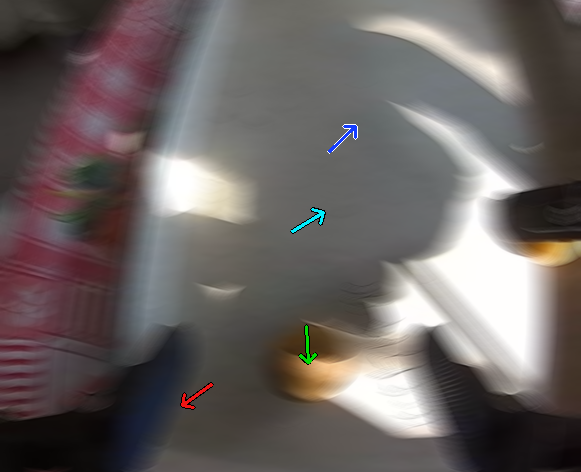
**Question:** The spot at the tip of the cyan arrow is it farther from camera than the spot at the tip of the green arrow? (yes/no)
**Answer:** yes

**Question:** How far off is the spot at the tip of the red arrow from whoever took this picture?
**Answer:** 14.0 cm

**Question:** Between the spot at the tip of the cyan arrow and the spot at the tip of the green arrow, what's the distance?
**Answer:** 6.5 cm

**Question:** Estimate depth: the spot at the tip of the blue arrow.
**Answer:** 16.1 cm

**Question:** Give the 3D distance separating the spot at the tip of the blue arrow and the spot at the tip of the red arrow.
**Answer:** 14.9 cm

